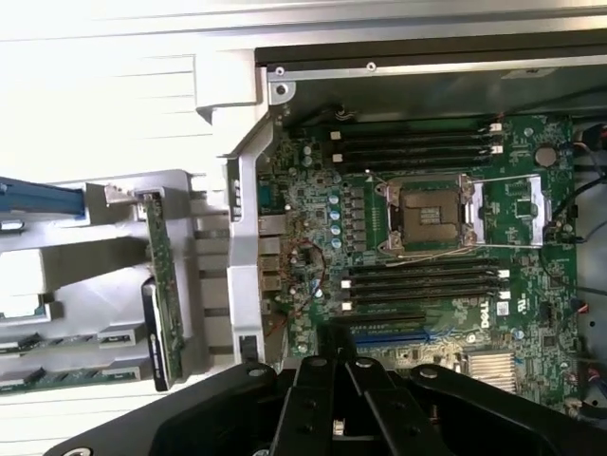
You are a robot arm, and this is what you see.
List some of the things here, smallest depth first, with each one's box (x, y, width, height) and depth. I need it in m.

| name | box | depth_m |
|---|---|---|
| blue plastic part | [0, 177, 85, 40] | 0.253 |
| green circuit board | [141, 192, 43, 193] | 0.307 |
| black cable | [552, 176, 55, 44] | 0.348 |
| black RAM slot | [341, 125, 152, 17] | 0.349 |
| black RAM slot | [342, 147, 148, 18] | 0.353 |
| black RAM slot | [336, 155, 156, 19] | 0.355 |
| black RAM slot | [331, 312, 95, 13] | 0.358 |
| blue plastic part | [353, 331, 79, 17] | 0.358 |
| CPU socket | [376, 175, 98, 82] | 0.358 |
| black RAM slot | [349, 266, 148, 22] | 0.358 |
| black RAM slot | [349, 256, 151, 20] | 0.359 |
| green circuit board | [258, 116, 320, 293] | 0.359 |
| silver heatsink | [468, 352, 48, 41] | 0.360 |
| black RAM slot | [348, 276, 153, 20] | 0.360 |
| black RAM slot | [351, 287, 145, 19] | 0.360 |

